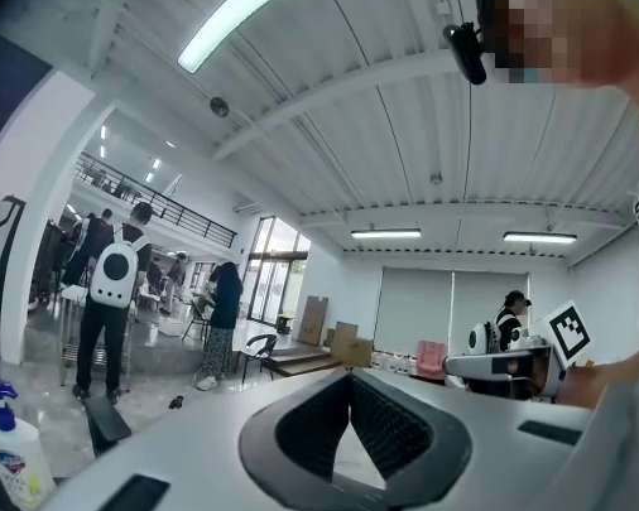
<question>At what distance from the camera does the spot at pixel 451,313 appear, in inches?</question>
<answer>137.4</answer>
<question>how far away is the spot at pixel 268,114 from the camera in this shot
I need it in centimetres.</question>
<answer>166.1</answer>
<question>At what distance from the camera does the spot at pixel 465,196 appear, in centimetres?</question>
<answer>205.6</answer>
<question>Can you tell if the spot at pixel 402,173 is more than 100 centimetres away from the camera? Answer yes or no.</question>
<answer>yes</answer>
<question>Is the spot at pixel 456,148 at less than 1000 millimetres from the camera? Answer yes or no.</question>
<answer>no</answer>
